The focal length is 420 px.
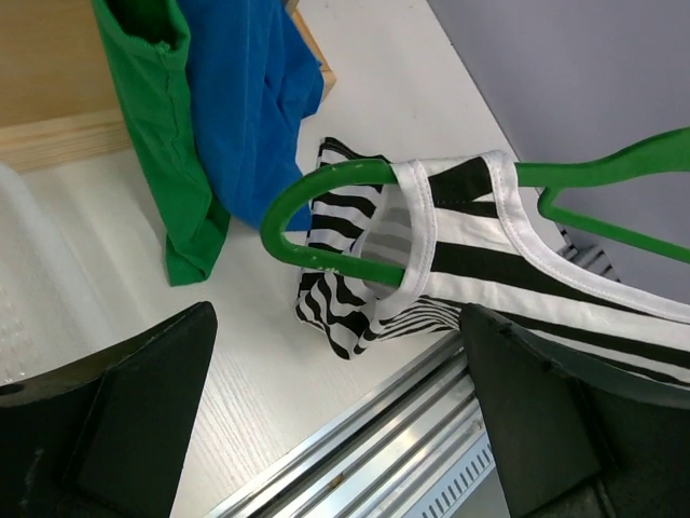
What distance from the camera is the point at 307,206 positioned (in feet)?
1.620

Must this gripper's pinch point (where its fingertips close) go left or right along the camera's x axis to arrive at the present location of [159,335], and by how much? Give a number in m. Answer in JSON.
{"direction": "left", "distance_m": 0.048}

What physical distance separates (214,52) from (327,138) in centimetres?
30.7

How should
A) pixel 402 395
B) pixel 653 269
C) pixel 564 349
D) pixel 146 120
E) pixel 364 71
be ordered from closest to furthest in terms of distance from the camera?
1. pixel 564 349
2. pixel 146 120
3. pixel 402 395
4. pixel 364 71
5. pixel 653 269

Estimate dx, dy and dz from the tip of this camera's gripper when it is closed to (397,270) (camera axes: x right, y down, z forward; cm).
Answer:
(2.9, -1.5, 7.6)

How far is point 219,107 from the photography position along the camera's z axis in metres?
0.297

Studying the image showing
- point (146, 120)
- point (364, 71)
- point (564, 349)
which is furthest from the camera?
point (364, 71)

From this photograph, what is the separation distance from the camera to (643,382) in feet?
0.264

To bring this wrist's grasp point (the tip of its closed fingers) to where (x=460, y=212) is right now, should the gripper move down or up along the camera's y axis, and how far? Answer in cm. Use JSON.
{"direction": "up", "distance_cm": 4.4}

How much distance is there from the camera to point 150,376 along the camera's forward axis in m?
0.100

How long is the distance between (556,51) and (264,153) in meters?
0.559

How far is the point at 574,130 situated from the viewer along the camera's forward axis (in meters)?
0.723

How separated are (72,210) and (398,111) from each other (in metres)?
0.447

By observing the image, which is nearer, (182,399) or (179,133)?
(182,399)

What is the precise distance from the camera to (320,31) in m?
0.604

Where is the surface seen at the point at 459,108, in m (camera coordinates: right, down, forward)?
(0.188, -0.257, 0.696)

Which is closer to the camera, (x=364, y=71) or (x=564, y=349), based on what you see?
(x=564, y=349)

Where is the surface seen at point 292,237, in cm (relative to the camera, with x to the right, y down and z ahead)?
(-6.2, -2.9, 48.5)

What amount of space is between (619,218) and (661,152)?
631 mm

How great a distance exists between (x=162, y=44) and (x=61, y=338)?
274 mm

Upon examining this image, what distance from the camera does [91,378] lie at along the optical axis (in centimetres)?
8.2

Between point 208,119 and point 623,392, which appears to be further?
point 208,119

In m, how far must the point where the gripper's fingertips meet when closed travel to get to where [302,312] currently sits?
0.309

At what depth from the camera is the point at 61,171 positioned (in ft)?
1.301

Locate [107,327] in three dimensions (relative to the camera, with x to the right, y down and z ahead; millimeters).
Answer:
(-164, 44, 286)

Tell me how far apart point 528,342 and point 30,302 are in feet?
1.298

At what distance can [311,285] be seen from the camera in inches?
18.02
